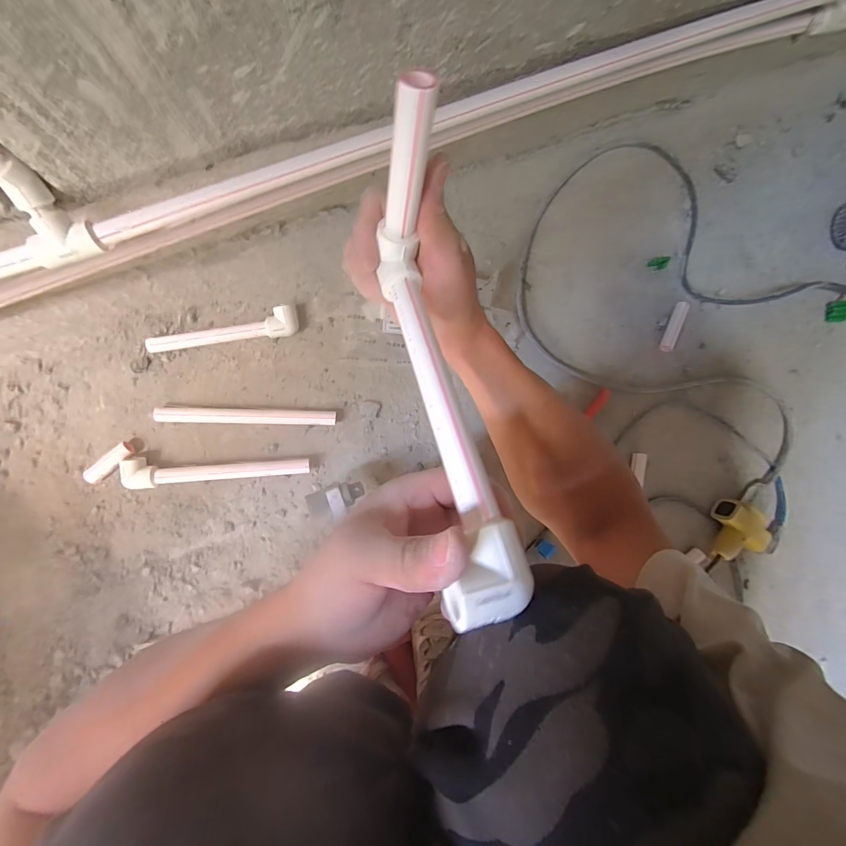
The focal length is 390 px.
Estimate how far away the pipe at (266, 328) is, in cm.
55.0
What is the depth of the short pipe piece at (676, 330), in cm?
64.2
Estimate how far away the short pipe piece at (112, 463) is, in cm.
53.4
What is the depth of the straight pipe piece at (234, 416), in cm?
55.9
